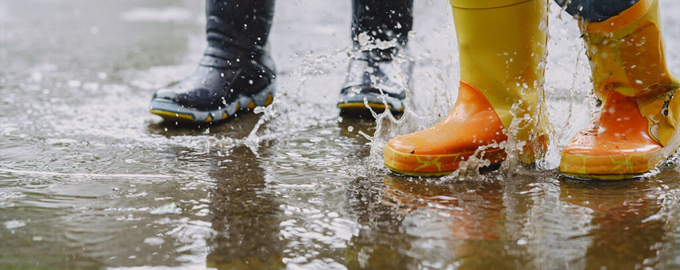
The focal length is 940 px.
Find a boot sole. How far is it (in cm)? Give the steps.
Location: (211, 115)
Endpoints: (151, 112), (273, 100)
Size in the image = sqrt((273 - 151)^2 + (112 - 100)^2) = 123 px
True size: about 16.5 cm
Depth = focal length * true size / size in the image = 940 * 16.5 / 123 = 126.1 cm
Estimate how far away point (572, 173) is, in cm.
100.3
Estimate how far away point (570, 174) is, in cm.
100.4
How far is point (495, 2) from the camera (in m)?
0.989
